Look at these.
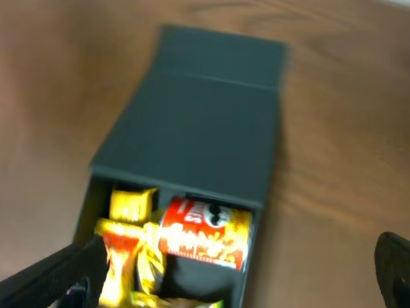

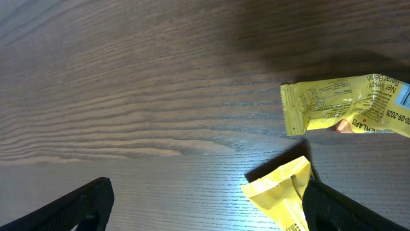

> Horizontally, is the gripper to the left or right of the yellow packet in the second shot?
left
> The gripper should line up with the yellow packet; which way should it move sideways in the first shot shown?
left
